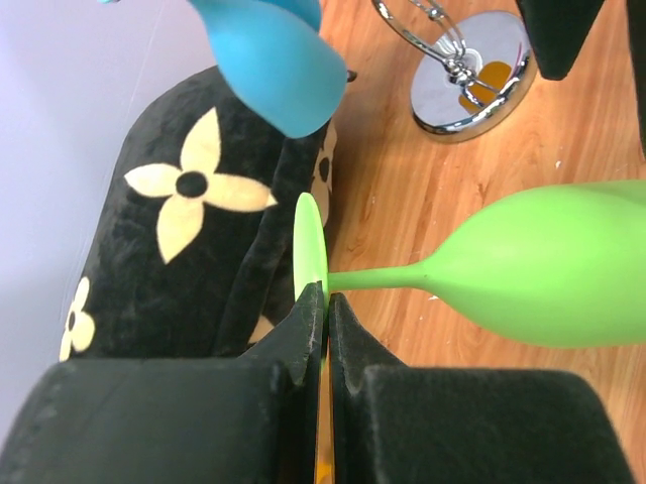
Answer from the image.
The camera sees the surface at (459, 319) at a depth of 383mm.
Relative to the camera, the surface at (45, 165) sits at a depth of 584mm.
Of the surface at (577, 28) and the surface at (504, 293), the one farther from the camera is the surface at (577, 28).
